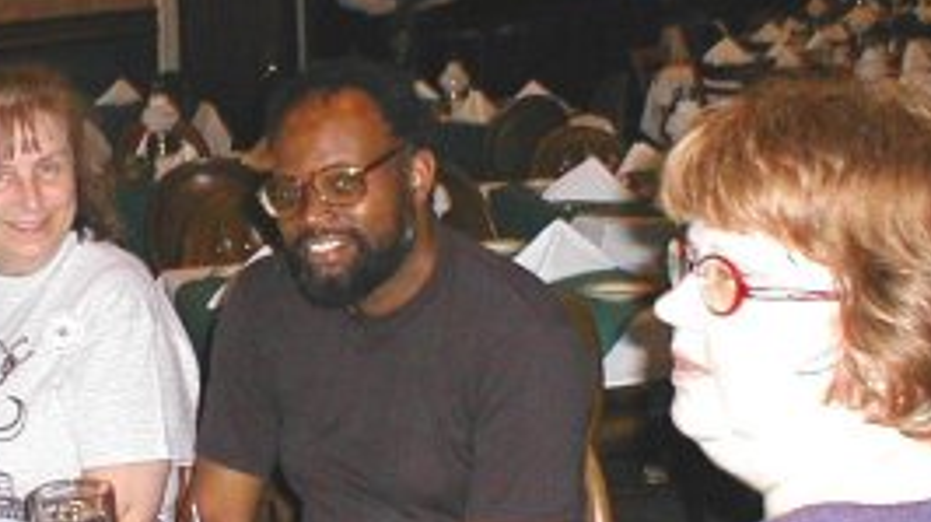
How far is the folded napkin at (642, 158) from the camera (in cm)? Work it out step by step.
Endpoints: (649, 142), (628, 177)
Real size ≈ 13.6 cm
Size in pixels = √((649 − 628)² + (177 − 142)²) = 41 px
Focal length ≈ 1840 px
Depth = focal length × real size ÷ size in pixels = 1840 × 13.6 ÷ 41 = 610.3 cm
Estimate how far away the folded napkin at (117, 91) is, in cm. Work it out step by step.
Endpoints: (93, 103), (141, 95)
Real size ≈ 23.1 cm
Size in pixels = √((141 − 93)² + (103 − 95)²) = 49 px
Depth = focal length × real size ÷ size in pixels = 1840 × 23.1 ÷ 49 = 867.4 cm
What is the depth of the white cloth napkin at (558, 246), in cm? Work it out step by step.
Endpoints: (552, 221), (611, 270)
Real size ≈ 18.7 cm
Size in pixels = √((611 − 552)² + (270 − 221)²) = 77 px
Depth = focal length × real size ÷ size in pixels = 1840 × 18.7 ÷ 77 = 446.9 cm
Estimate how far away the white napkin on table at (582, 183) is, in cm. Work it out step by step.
Endpoints: (542, 192), (631, 194)
Real size ≈ 25.8 cm
Size in pixels = √((631 − 542)² + (194 − 192)²) = 89 px
Depth = focal length × real size ÷ size in pixels = 1840 × 25.8 ÷ 89 = 533.4 cm
